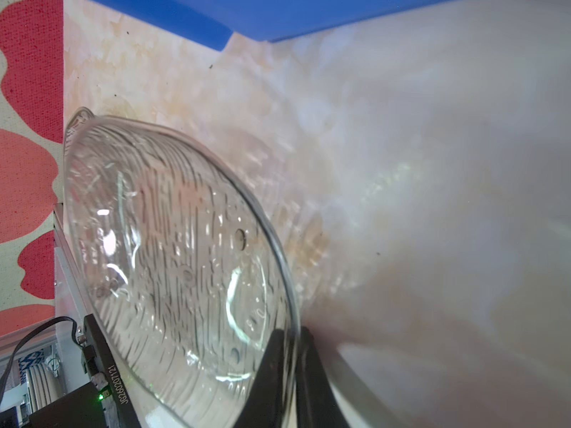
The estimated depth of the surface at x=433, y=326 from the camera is 0.069 m.
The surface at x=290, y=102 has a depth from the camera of 0.090 m.
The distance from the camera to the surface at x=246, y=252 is 0.110 m.
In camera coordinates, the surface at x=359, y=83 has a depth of 0.073 m.
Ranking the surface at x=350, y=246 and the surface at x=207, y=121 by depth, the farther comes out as the surface at x=207, y=121.
